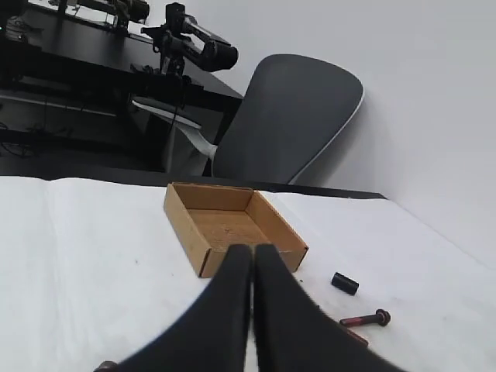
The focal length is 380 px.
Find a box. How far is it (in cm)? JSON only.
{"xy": [185, 225], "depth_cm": 48.1}
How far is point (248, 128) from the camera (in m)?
1.271
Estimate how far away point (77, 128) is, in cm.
217.4
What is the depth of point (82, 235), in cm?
43.3
